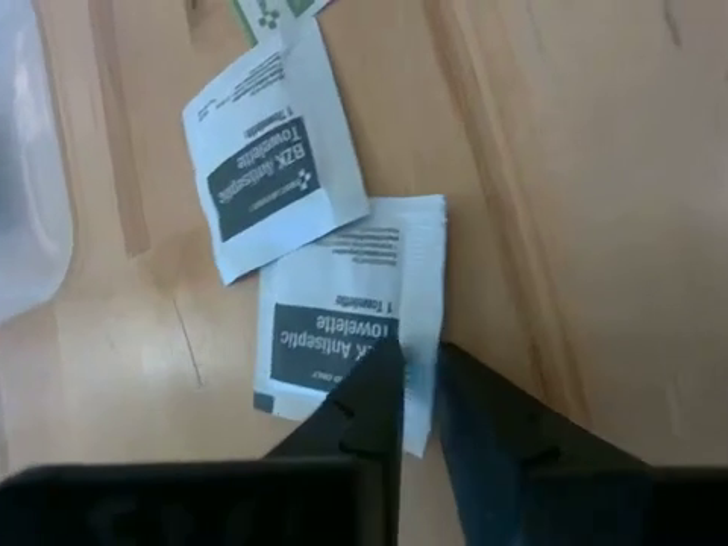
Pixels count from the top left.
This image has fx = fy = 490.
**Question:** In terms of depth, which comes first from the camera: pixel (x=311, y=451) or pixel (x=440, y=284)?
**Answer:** Pixel (x=311, y=451)

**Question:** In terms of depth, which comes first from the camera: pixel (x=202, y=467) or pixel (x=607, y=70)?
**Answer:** Pixel (x=202, y=467)

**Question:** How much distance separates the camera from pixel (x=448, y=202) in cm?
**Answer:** 10.7 cm

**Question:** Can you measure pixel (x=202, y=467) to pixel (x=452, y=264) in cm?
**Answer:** 7.9 cm

